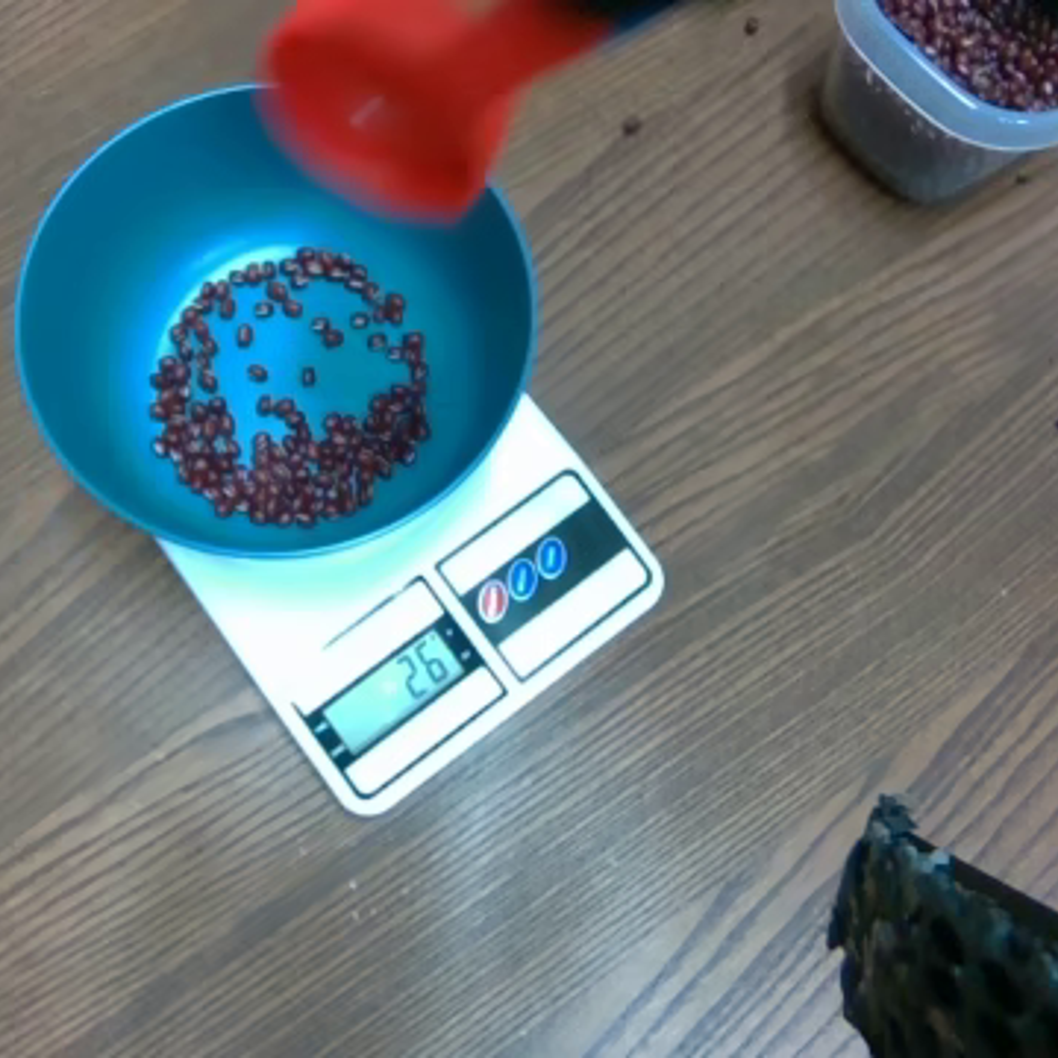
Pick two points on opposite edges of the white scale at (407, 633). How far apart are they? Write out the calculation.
Physical size: about 15.2 cm
Edge pixels: (259, 689), (581, 462)
Size in the image = sqrt((581 - 259)^2 + (689 - 462)^2) = 394 px
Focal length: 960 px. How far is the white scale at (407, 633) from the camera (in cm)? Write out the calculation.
Depth = focal length * physical size / size in the image = 960 * 15.2 / 394 = 37.0 cm
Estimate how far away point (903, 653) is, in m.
0.381
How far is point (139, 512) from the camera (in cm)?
30.6
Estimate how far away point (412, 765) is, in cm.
35.2
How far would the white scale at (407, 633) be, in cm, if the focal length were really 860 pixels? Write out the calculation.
Depth = focal length * physical size / size in the image = 860 * 15.2 / 394 = 33.2 cm
